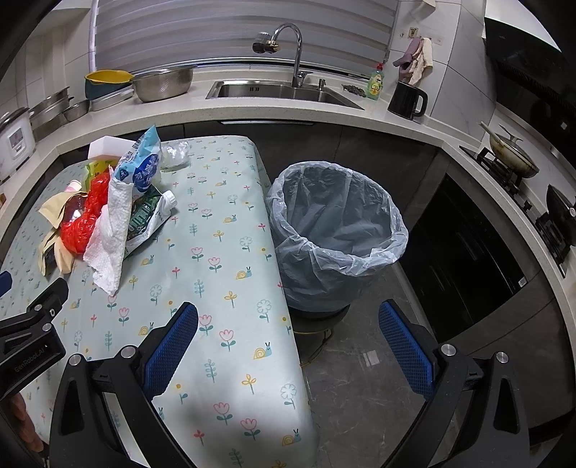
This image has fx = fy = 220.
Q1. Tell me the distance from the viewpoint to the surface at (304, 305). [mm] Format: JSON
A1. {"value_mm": 412}

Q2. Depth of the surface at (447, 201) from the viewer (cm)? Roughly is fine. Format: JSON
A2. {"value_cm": 81}

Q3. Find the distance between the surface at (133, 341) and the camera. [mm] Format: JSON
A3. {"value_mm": 189}

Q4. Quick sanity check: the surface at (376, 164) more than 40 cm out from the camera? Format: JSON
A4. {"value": true}

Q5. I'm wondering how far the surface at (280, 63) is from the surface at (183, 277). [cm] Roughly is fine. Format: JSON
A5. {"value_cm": 120}

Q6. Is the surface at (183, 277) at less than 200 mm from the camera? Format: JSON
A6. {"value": false}

